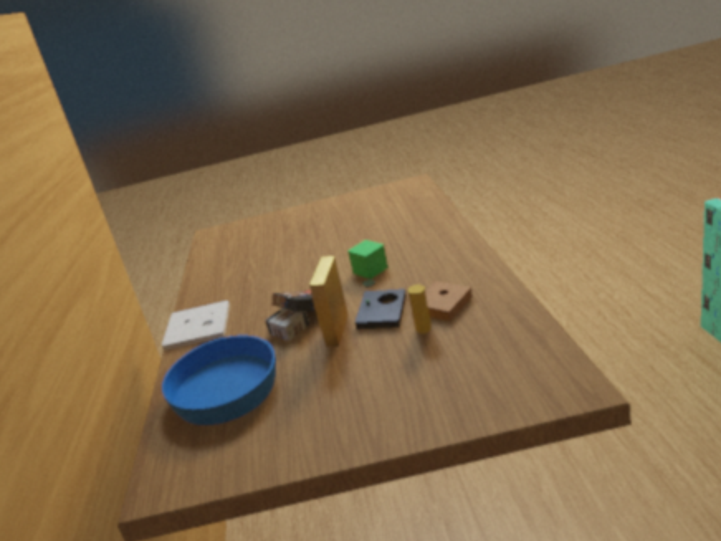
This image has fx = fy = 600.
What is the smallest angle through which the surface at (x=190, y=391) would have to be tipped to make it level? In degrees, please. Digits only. 1
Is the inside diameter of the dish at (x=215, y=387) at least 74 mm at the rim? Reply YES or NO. YES
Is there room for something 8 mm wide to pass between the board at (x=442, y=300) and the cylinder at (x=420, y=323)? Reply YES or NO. YES
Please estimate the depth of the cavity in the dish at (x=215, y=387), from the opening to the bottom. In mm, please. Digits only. 27
